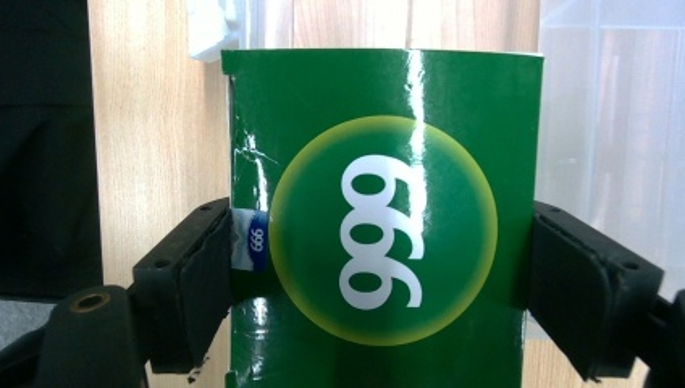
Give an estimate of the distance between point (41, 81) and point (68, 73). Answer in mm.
Approximately 19 mm.
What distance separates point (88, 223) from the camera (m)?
Approximately 0.310 m.
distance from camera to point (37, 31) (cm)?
Approximately 25.7 cm.
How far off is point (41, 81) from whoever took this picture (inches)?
Approximately 10.1 in.
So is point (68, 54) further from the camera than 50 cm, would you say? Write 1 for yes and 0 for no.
0
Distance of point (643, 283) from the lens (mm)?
Approximately 62 mm.
